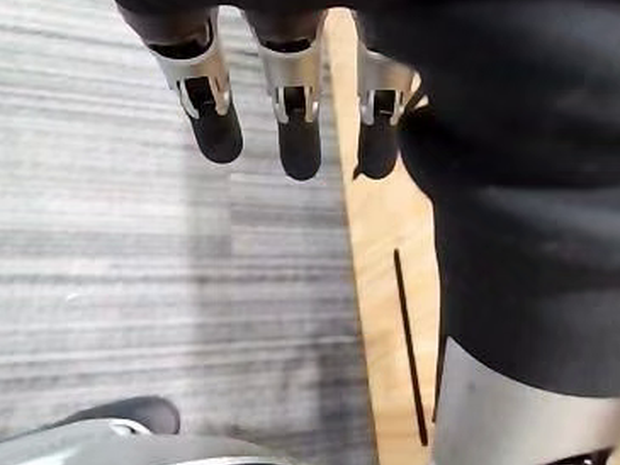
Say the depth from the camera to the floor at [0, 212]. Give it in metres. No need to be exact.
0.62 metres
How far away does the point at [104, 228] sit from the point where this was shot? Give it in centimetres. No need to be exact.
65 centimetres
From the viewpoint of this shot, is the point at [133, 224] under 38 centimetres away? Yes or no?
no
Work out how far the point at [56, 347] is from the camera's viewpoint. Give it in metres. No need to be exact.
0.59 metres
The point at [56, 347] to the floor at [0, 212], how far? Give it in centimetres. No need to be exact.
17 centimetres
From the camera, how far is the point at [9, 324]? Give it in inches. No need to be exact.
23 inches
